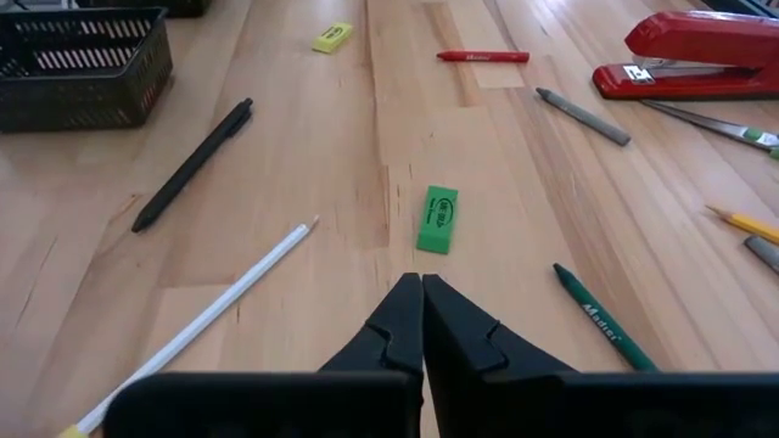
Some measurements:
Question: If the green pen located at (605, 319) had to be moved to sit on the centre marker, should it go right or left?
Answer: Left

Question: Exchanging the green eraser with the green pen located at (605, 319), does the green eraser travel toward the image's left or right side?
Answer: Right

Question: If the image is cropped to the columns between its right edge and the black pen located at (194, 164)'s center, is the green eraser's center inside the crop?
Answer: Yes

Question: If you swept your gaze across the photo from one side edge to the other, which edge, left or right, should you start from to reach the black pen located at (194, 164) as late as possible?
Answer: Right

